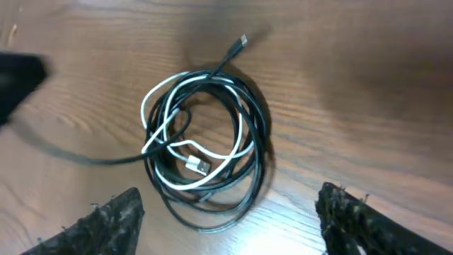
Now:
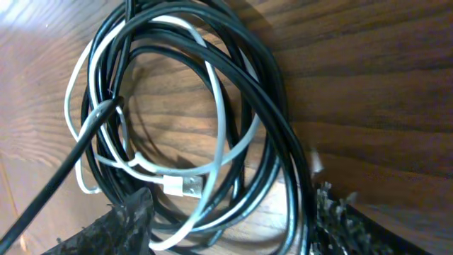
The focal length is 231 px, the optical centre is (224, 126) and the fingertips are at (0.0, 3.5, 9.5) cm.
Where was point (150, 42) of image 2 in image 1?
[212, 90]
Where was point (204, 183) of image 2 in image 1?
[210, 167]
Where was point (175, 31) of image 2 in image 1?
[229, 95]
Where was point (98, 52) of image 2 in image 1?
[183, 82]
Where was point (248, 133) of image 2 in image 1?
[245, 150]
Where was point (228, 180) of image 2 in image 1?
[225, 169]
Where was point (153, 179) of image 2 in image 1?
[181, 157]
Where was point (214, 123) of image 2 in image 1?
[228, 140]
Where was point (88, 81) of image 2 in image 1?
[168, 93]
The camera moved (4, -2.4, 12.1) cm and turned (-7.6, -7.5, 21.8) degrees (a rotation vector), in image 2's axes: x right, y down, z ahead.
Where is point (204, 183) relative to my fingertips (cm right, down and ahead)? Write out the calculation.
In image 1: (210, 167)
Lens distortion: small
With the camera's turn undone = (210, 167) rotated by (7.6, 7.5, -21.8) degrees = (250, 133)
Parallax in y = 133 − 183 = -50 px
Pixels from centre = 133 − 126 = 7 px
Depth = (focal length × move down − pixels from centre × move ahead) / parallax = (231 × (-2.4) − 7 × 12.1) / (-50) = (-554.4 − 84.7) / (-50) = -639.1 / (-50) = 12.8 cm
Right of the camera = (x − centre x) × depth / focal length = (204 − 224) × 12.8 / 231 = -1.1 cm
Down from the camera = (y − centre y) × depth / focal length = (183 − 126) × 12.8 / 231 = 3.2 cm
Offset = (right, down, depth) − fingertips = (-1.1, 3.2, 12.8) − (0.0, 3.5, 9.5) = (-1.1, -0.3, 3.3) cm
Would the fingertips close on that exact spot? no
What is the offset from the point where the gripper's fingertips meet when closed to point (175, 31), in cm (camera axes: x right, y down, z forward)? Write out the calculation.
In image 1: (229, 95)
Lens distortion: small
With the camera's turn undone = (229, 95) rotated by (7.6, 7.5, -21.8) degrees = (241, 58)
Parallax in x = 241 − 175 = 66 px
Pixels from centre = 241 − 224 = 17 px
Depth = (focal length × move right − pixels from centre × move ahead) / parallax = (231 × 4 − 17 × 12.1) / 66 = (924 − 205.7) / 66 = 718.3 / 66 = 10.9 cm
Right of the camera = (x − centre x) × depth / focal length = (175 − 224) × 10.9 / 231 = -2.3 cm
Down from the camera = (y − centre y) × depth / focal length = (31 − 126) × 10.9 / 231 = -4.5 cm
Offset = (right, down, depth) − fingertips = (-2.3, -4.5, 10.9) − (0.0, 3.5, 9.5) = (-2.3, -8.0, 1.4) cm
Would the fingertips close on that exact spot? no
